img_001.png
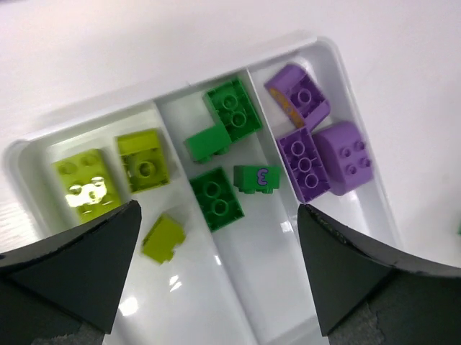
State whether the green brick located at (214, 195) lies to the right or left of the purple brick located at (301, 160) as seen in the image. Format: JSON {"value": "left"}
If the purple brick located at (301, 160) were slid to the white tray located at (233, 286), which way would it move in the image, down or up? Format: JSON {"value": "down"}
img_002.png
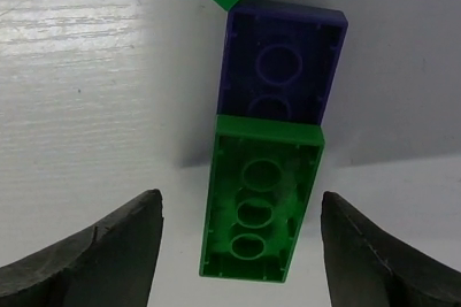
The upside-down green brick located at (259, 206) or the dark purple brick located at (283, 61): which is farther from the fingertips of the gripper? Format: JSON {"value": "dark purple brick"}
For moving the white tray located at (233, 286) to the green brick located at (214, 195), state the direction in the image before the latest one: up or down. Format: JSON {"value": "up"}
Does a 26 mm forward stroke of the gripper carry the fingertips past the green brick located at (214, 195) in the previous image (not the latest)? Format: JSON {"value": false}
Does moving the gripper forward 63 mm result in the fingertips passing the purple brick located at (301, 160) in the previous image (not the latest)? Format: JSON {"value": false}
